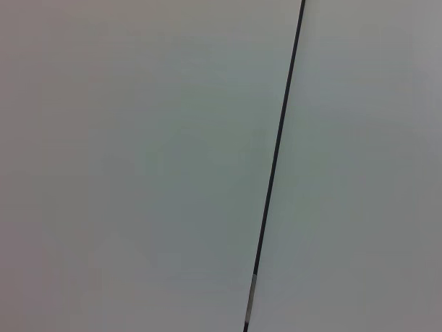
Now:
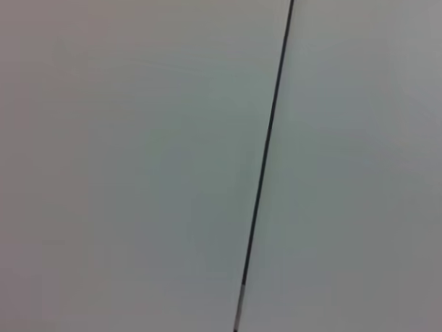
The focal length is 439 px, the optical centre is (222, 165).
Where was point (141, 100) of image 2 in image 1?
[148, 76]
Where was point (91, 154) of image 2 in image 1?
[95, 133]
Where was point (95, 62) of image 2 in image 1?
[98, 35]
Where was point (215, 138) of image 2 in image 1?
[227, 117]
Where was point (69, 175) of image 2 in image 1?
[72, 155]
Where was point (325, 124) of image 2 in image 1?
[345, 103]
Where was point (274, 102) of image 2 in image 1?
[290, 79]
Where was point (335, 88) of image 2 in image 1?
[356, 64]
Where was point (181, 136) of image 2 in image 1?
[191, 115]
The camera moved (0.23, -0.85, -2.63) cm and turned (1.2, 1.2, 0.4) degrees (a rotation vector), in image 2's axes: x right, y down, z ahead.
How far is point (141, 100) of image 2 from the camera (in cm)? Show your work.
Match in image 1: (148, 76)
Lens distortion: small
With the camera's turn undone = (148, 76) rotated by (-1.2, -1.2, -0.4) degrees = (138, 86)
Shift in y = 86 − 100 = -14 px
Pixels from centre = 86 − 165 = -79 px
Depth = (focal length × move down − pixels from centre × move ahead) ÷ shift = (439 × (-0.85) − (-79) × (-2.63)) ÷ (-14) = (-373.15 − 207.77) ÷ (-14) = -580.92 ÷ (-14) = 41.5 cm
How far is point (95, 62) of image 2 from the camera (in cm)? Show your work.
Match in image 1: (98, 35)
Lens distortion: small
With the camera's turn undone = (98, 35) rotated by (-1.2, -1.2, -0.4) degrees = (88, 45)
Shift in y = 45 − 62 = -17 px
Pixels from centre = 45 − 165 = -120 px
Depth = (focal length × move down − pixels from centre × move ahead) ÷ shift = (439 × (-0.85) − (-120) × (-2.63)) ÷ (-17) = (-373.15 − 315.6) ÷ (-17) = -688.75 ÷ (-17) = 40.5 cm
